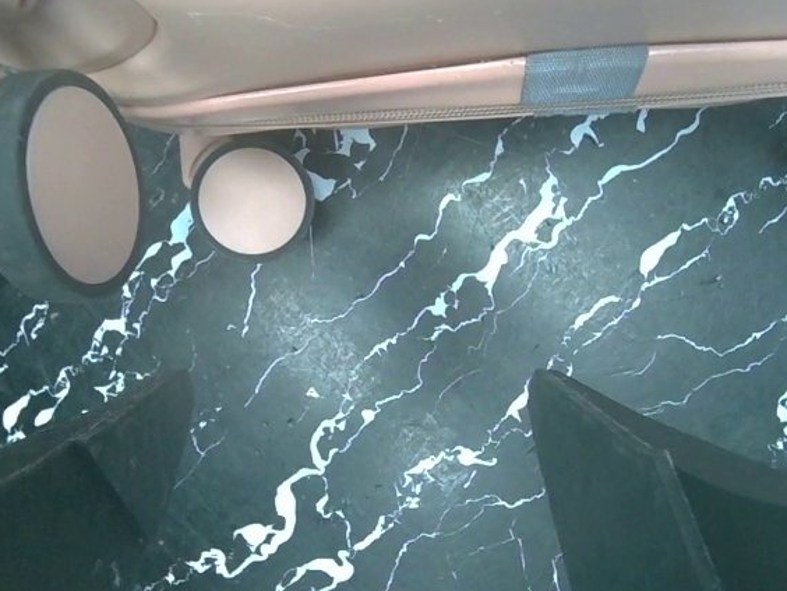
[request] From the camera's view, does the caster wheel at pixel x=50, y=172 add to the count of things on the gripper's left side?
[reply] yes
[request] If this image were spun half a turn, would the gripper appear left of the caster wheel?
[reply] yes
